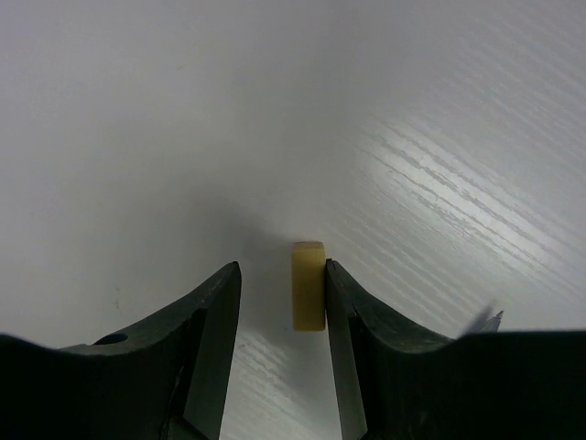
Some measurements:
Report the depth value at the surface at 404,188. [millimetres] Tell me briefly.
Around 152 millimeters.
From the camera, how far is the surface at 315,348 (millimetres)? Tell me briefly.
Maybe 160 millimeters.
What's the distance from my viewpoint to the surface at 477,148 (millimetres)? Tell me briefly.
Its depth is about 149 millimeters.
What is the depth value of the surface at 54,210 (millimetres)? Tell me briefly.
Looks like 161 millimeters.
